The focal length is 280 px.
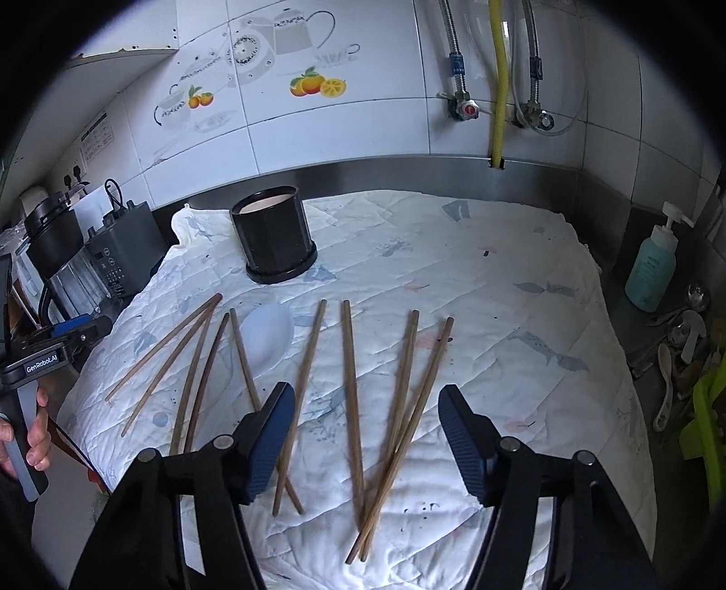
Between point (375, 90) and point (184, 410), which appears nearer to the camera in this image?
point (184, 410)

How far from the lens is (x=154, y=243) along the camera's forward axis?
1.569ft

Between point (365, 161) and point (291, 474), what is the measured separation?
469mm

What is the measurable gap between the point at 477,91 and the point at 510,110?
0.066 meters

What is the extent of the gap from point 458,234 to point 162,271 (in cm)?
59.3

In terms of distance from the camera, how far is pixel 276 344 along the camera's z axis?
289 mm

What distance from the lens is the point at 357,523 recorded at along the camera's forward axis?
0.498ft

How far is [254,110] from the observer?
391 mm

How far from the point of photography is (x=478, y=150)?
417 mm

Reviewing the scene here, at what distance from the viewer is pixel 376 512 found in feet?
0.505

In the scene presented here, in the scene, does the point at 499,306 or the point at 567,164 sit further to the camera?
the point at 567,164

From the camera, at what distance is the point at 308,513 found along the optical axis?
16.1 cm

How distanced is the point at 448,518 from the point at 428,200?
0.456 meters

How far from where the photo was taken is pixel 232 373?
0.873ft

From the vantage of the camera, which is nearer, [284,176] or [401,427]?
[401,427]

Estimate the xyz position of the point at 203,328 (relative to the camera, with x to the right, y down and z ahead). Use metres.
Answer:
(-0.213, 0.021, 0.324)

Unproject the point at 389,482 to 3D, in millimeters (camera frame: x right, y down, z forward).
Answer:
(18, 119, 170)
